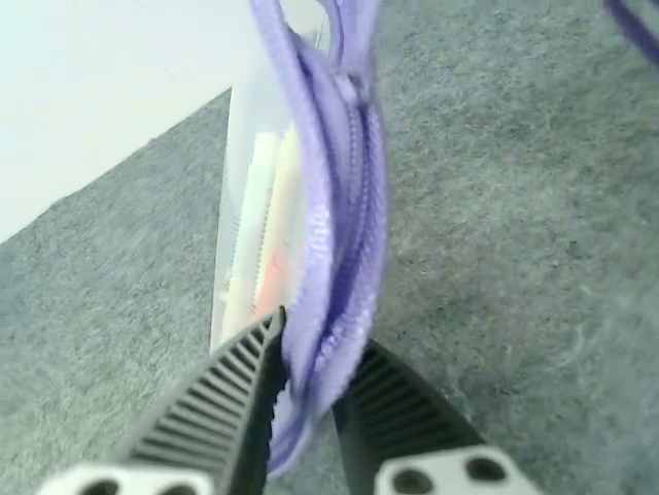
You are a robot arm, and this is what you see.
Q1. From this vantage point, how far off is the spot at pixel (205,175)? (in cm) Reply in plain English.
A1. Looks like 39.0 cm.

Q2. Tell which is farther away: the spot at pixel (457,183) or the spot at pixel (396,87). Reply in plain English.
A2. The spot at pixel (396,87), by depth.

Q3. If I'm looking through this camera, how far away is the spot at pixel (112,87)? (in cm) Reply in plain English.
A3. The depth is 41.2 cm.

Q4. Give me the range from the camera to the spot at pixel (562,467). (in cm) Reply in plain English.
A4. Approximately 19.6 cm.

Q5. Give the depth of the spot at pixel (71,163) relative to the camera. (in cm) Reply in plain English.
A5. It's roughly 43.5 cm from the lens.

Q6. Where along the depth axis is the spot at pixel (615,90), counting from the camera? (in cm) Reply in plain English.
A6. Maybe 29.3 cm.

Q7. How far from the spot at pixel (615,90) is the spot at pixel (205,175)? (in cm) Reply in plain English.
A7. Somewhere around 30.2 cm.

